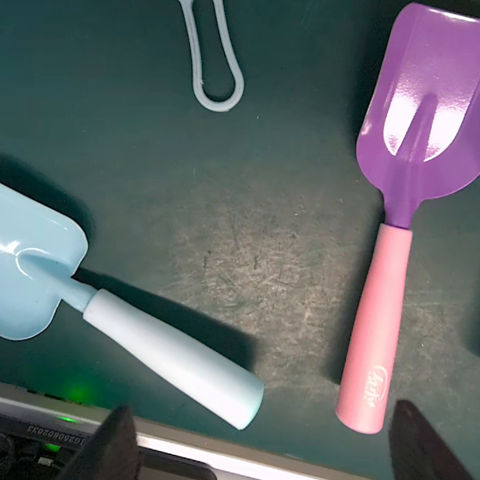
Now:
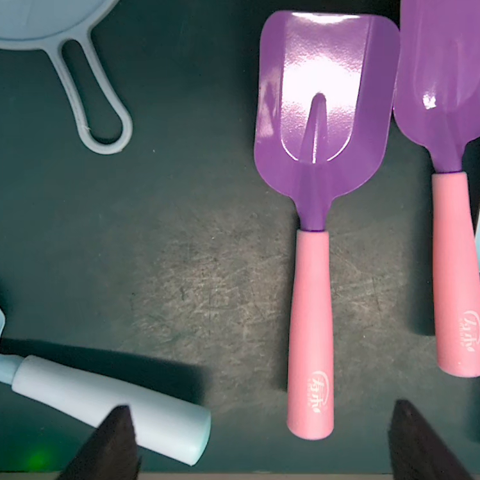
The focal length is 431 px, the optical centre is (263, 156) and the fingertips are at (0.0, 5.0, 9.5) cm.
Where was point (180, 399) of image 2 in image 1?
[237, 364]
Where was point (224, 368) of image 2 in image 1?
[280, 344]
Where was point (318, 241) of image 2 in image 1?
[401, 239]
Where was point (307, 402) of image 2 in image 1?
[363, 394]
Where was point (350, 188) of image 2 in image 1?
[443, 193]
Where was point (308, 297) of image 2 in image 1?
[381, 291]
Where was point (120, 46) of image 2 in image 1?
[247, 10]
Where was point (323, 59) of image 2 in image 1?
[444, 60]
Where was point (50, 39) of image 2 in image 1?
out of view
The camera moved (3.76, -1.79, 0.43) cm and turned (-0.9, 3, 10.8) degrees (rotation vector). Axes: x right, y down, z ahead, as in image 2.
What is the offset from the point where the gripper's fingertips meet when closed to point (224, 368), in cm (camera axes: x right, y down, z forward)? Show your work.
In image 1: (280, 344)
Lens distortion: small
Corrected for the turn = (280, 344) rotated by (0.9, -3, -10.8) degrees = (291, 331)
Disparity in x = 291 - 224 = 67 px
Pixels from centre = 291 - 263 = 28 px
Depth = (focal length × move right - pixels from centre × move ahead) / disparity = (431 × 3.76 - 28 × 0.43) / 67 = (1620.56 - 12.04) / 67 = 1608.52 / 67 = 24.0 cm
Right of the camera ≈ -2.2 cm
Down from the camera ≈ 11.0 cm
From the fingertips = (right, down, depth) - fingertips = (-2.2, 11.0, 24.0) - (0.0, 5.0, 9.5) = (-2.2, 6.0, 14.5) cm
Is that point where the fingertips would close? no
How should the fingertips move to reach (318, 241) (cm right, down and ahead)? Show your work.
In image 1: (401, 239)
Lens distortion: small
Corrected for the turn = (401, 239) rotated by (0.9, -3, -10.8) degrees = (388, 206)
Disparity in x = 388 - 318 = 70 px
Pixels from centre = 388 - 263 = 125 px
Depth = (focal length × move right - pixels from centre × move ahead) / disparity = (431 × 3.76 - 125 × 0.43) / 70 = (1620.56 - 53.75) / 70 = 1566.81 / 70 = 22.4 cm
Right of the camera ≈ 2.9 cm
Down from the camera ≈ 4.2 cm
From the fingertips = (right, down, depth) - fingertips = (2.9, 4.2, 22.4) - (0.0, 5.0, 9.5) = (2.9, -0.8, 12.9) cm
Is that point where the fingertips would close? no
